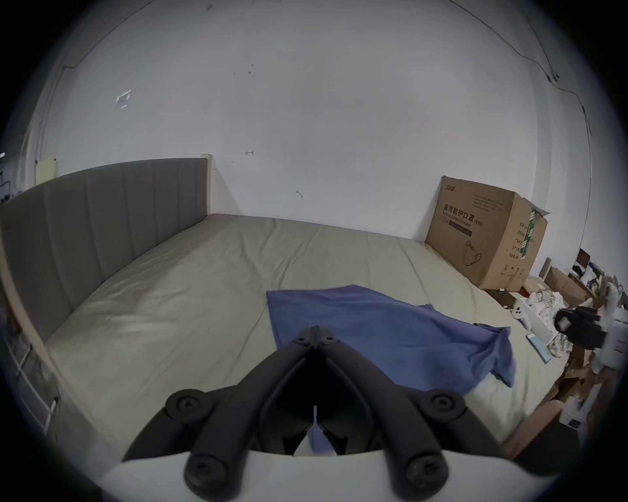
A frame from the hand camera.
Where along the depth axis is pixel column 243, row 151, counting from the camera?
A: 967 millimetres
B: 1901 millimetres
A
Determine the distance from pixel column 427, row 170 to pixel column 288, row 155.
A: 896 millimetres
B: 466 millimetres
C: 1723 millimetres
A
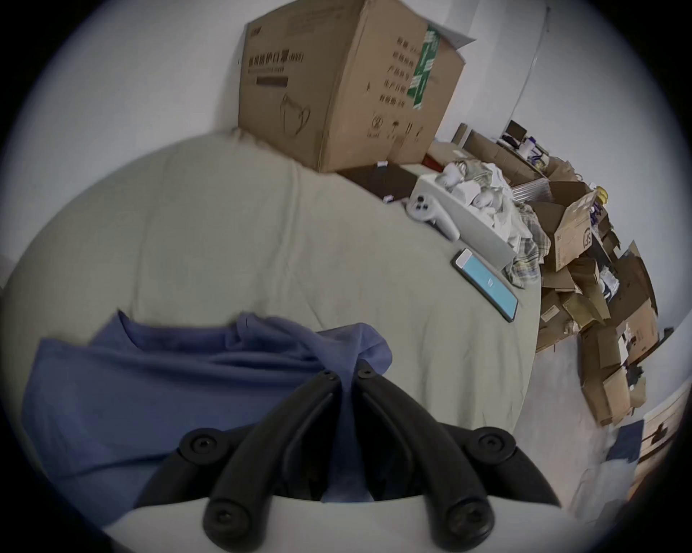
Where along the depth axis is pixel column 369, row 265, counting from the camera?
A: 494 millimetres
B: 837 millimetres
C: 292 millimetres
C
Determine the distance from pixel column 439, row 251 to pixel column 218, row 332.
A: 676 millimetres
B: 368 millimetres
B
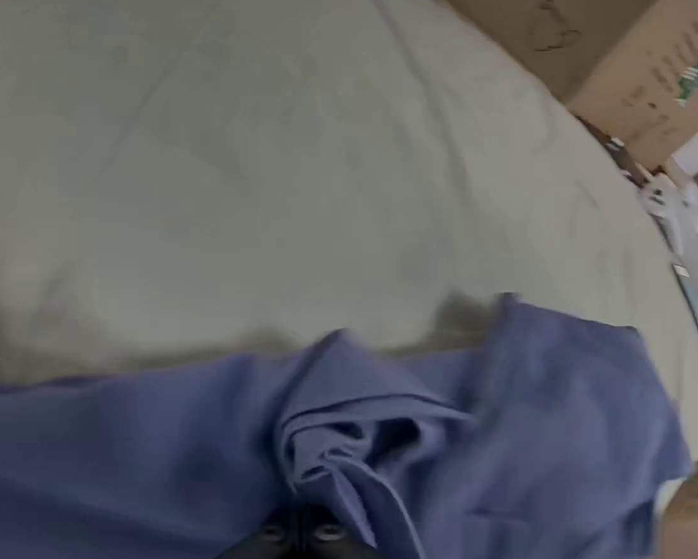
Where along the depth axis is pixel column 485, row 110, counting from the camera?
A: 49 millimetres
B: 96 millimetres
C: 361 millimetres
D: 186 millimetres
C
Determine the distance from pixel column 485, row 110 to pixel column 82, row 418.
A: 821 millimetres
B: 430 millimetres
B
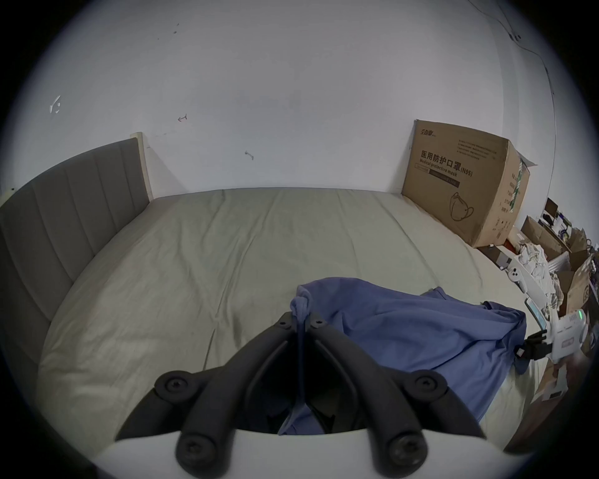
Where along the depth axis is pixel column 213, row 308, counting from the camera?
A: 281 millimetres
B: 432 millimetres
A
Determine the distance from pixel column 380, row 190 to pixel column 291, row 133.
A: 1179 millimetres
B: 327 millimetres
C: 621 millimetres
C
